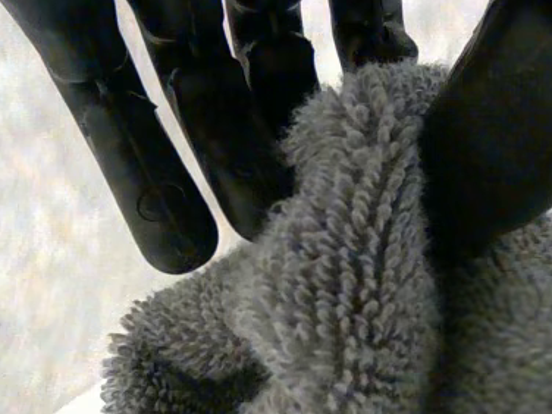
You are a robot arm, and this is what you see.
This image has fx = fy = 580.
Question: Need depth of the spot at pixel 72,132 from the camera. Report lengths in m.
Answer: 0.581 meters

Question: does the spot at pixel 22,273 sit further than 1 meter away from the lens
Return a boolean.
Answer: False

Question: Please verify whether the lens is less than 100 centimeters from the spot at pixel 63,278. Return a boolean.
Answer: True

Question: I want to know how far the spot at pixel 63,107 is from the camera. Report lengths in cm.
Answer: 57.9 centimeters

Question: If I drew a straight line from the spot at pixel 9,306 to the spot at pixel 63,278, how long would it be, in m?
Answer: 0.052 meters

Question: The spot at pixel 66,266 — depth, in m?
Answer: 0.577 meters

